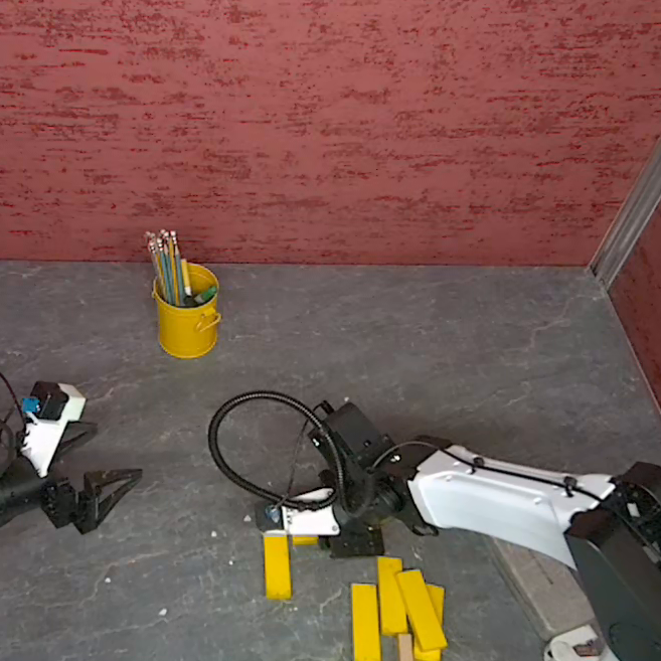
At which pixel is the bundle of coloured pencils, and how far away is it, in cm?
(173, 288), 105.9 cm
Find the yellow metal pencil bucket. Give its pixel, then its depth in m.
(181, 332), 1.082 m
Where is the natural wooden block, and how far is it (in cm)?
(406, 653), 82.7 cm
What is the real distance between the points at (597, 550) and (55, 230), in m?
0.963
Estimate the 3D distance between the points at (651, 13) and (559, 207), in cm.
31.9
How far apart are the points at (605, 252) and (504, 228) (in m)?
0.185
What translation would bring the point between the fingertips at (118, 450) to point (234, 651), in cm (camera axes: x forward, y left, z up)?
1.0, -13.4, -23.5
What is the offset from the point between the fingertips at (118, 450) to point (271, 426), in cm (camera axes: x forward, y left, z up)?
20.9, -18.9, 0.2
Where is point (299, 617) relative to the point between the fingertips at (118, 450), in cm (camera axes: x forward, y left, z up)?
3.5, -21.1, -20.5
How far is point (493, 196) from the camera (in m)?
1.151
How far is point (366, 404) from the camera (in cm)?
106.4
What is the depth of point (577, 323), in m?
1.175
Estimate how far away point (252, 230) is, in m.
1.215
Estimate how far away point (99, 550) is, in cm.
92.1
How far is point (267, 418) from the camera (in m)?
1.054
